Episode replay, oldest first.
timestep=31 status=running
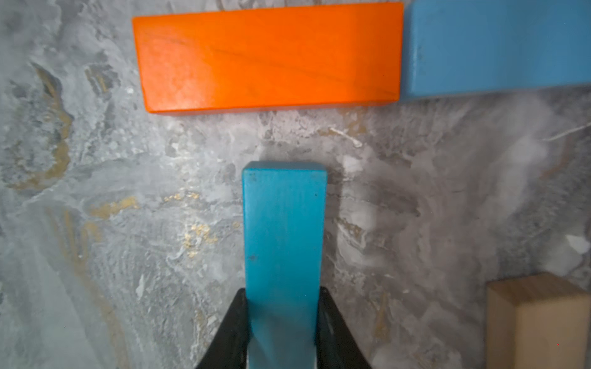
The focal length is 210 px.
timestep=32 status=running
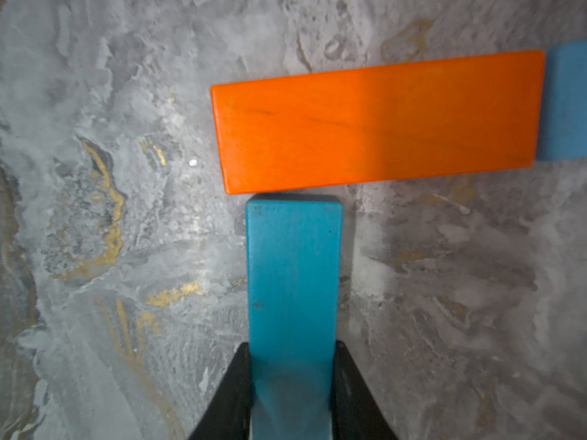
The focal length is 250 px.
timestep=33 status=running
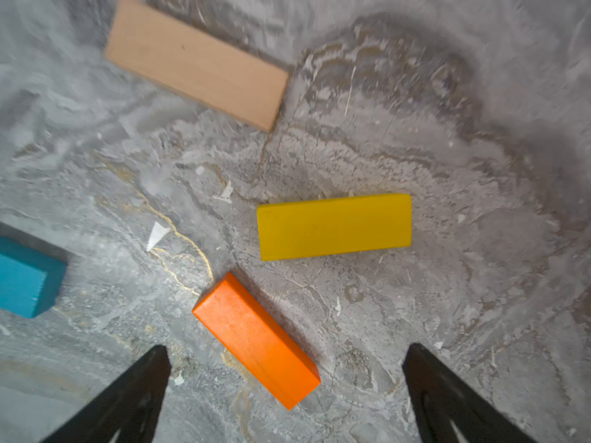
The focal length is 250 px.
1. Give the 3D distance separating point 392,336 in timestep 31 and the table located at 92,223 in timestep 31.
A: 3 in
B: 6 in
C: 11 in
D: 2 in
B: 6 in
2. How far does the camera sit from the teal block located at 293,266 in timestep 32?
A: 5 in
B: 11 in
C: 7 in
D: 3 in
D: 3 in
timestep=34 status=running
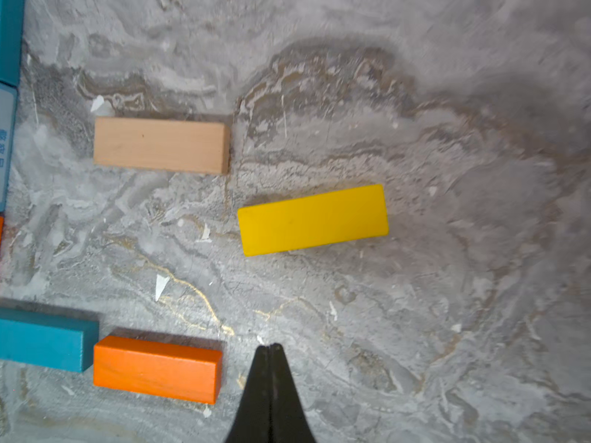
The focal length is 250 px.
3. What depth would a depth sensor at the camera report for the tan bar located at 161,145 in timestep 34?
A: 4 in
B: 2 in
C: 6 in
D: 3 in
C: 6 in
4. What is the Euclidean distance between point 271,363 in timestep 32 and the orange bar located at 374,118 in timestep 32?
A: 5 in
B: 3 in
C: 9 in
B: 3 in
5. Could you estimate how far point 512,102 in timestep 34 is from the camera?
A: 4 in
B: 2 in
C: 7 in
C: 7 in
